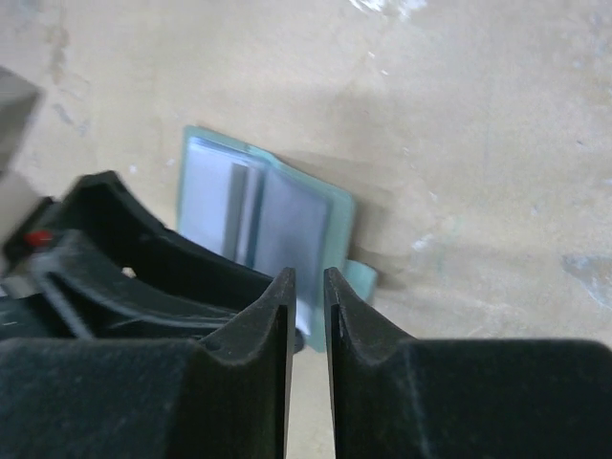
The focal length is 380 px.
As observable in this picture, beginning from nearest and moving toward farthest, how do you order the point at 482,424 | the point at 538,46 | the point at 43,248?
the point at 482,424
the point at 43,248
the point at 538,46

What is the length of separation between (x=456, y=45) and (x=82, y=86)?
13.27 inches

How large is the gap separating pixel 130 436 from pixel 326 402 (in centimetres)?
25.2

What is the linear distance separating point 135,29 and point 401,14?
0.220 meters

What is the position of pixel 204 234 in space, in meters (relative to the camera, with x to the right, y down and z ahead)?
(-0.079, 0.000, 0.273)

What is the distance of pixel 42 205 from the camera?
164mm

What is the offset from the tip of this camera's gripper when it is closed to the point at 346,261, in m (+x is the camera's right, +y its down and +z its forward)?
(0.021, 0.000, 0.071)

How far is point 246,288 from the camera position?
213mm

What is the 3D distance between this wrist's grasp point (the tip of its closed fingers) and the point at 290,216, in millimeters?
82

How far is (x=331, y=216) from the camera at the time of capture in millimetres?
206

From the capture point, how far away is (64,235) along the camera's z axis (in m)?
0.139

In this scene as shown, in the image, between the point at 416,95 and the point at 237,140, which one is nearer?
the point at 416,95

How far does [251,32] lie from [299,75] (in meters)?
0.046

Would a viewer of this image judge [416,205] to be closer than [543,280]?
No

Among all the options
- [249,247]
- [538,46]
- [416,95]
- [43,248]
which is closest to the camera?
[43,248]

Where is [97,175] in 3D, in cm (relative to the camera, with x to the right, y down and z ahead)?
(-10.7, -2.9, 18.5)

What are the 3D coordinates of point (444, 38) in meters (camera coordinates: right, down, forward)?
(0.062, -0.092, 0.175)

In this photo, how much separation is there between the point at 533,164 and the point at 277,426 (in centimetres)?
15.2

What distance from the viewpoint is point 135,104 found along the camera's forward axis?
1.020 feet

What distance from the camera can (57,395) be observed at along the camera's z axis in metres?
0.031

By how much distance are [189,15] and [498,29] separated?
203mm

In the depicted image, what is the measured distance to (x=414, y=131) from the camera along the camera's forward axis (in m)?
0.191

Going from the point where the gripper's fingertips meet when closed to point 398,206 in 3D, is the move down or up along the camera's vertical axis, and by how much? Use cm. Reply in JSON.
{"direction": "up", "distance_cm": 3.1}

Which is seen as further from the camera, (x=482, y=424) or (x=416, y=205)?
(x=416, y=205)

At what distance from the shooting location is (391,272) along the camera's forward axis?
0.213m

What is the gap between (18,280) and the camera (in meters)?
0.130

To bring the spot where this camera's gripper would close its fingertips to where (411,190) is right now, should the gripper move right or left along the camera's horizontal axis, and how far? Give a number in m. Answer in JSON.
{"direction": "right", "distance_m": 0.053}
